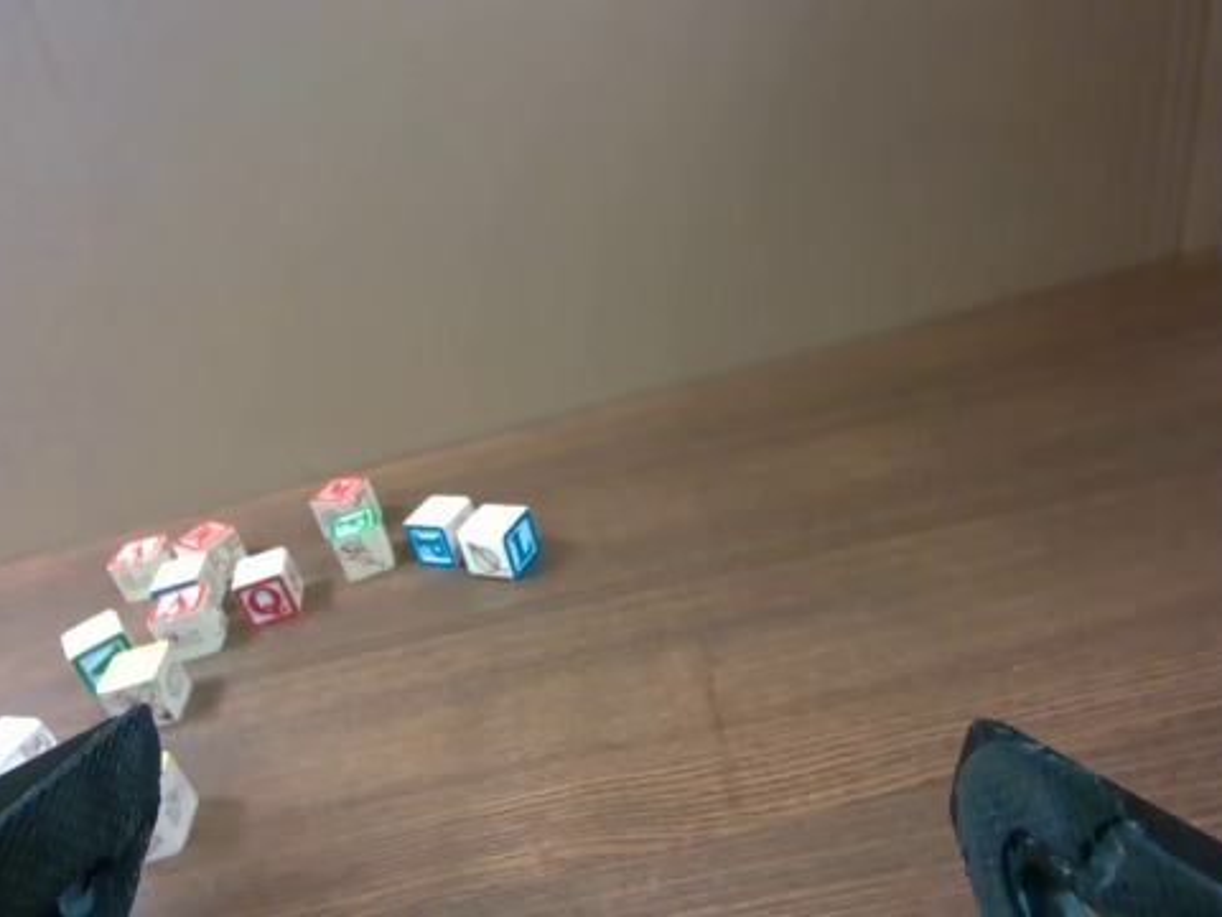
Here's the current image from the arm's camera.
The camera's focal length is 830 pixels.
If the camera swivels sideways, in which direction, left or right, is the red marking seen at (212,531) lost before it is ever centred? right
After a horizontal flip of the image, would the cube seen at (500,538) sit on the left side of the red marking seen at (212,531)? yes
